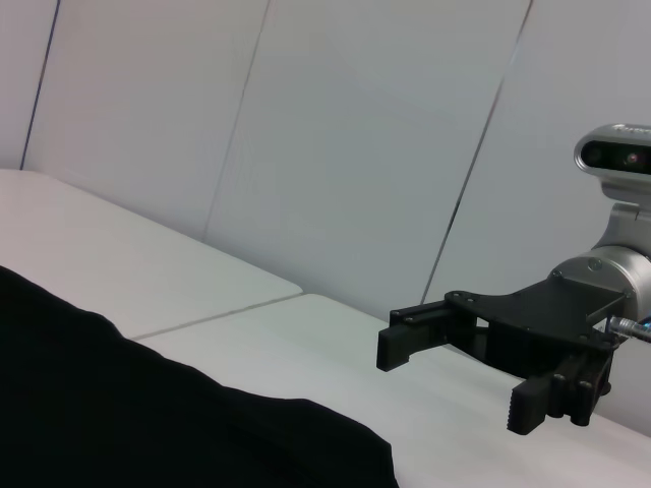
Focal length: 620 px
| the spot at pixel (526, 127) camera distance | 80.6 centimetres. |
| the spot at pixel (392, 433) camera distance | 54.7 centimetres. |
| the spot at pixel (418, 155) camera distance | 86.1 centimetres. |
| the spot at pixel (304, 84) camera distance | 91.9 centimetres. |
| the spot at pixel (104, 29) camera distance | 103.7 centimetres. |
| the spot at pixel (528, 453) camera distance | 59.3 centimetres. |
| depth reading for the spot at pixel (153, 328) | 60.7 centimetres. |
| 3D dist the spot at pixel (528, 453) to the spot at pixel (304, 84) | 58.8 centimetres. |
